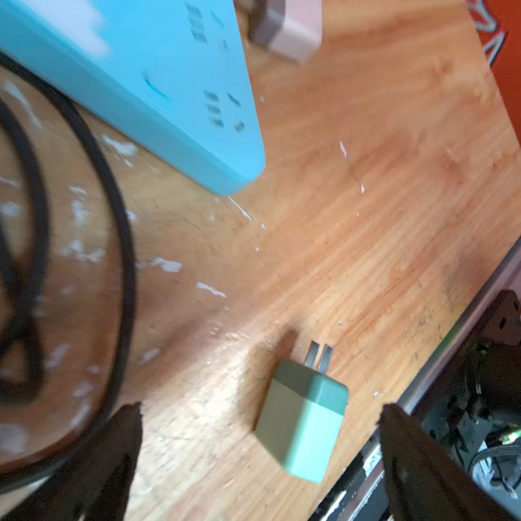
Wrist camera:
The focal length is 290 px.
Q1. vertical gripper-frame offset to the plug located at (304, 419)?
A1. Down by 4.7 cm.

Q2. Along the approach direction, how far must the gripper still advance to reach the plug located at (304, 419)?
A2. 3.3 cm.

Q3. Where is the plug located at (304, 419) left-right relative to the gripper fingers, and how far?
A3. Right by 2.4 cm.

